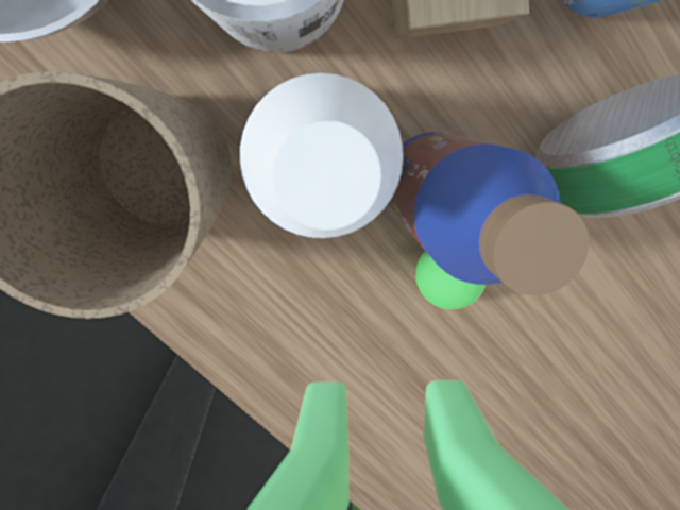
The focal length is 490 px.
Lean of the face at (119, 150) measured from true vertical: 90°
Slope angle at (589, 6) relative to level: 90°
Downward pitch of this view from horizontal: 72°
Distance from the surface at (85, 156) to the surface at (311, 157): 7 inches
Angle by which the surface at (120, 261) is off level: 87°
